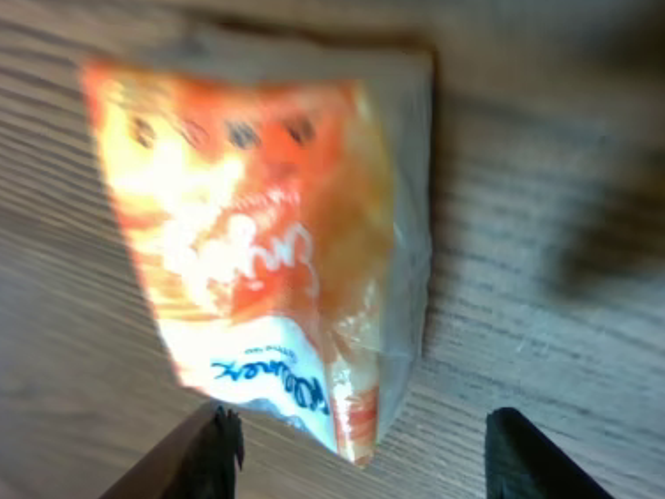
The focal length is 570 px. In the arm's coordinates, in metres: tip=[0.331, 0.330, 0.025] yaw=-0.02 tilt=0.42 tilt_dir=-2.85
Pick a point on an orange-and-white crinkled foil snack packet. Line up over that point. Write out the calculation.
Orange-and-white crinkled foil snack packet: pixel (263, 131)
Going straight down, the gripper lands at: (398, 386)
Offset right in the picture ≈ -0.019 m
Offset up in the picture ≈ 0.049 m
Picture right, in the arm's axes = (cos(yaw), sin(yaw)) = (cos(-0.02), sin(-0.02)) = (1.000, -0.020)
Picture up, in the arm's axes = (-sin(yaw), cos(yaw)) = (0.020, 1.000)
Move = offset right × picture right + offset up × picture up = -0.019 × (1.000, -0.020) + 0.049 × (0.020, 1.000) = (-0.018, 0.049) m
Goal = tip + move = (0.331, 0.330) + (-0.018, 0.049) = (0.313, 0.379) m
Distance to move = √((-0.018)² + 0.049²) = 0.052 m
Already lined up (within 0.02 m)? 0.052 ≥ 0.02, so no
